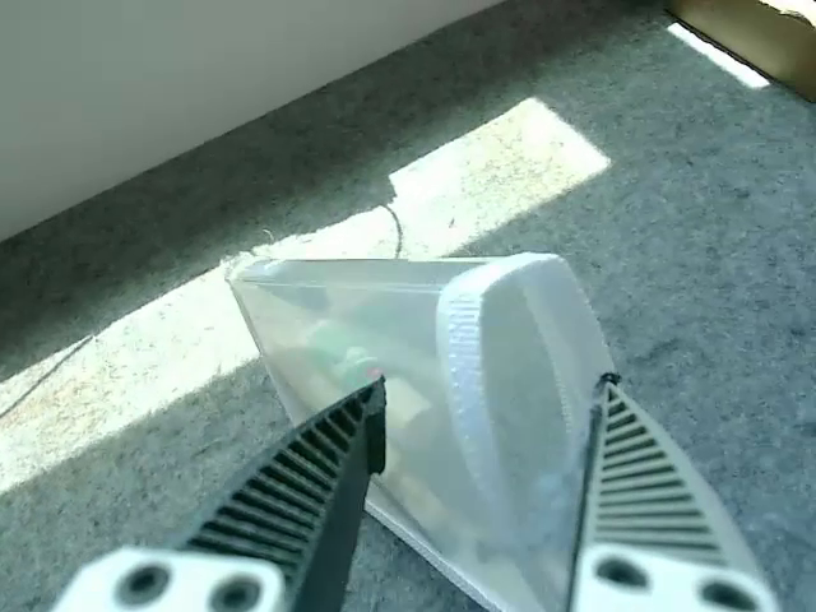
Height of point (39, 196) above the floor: 0.020 meters
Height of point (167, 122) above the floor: 0.030 meters
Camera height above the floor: 0.322 meters
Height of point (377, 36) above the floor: 0.019 meters
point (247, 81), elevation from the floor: 0.033 meters
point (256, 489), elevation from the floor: 0.226 meters
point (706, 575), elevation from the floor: 0.243 meters
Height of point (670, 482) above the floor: 0.229 meters
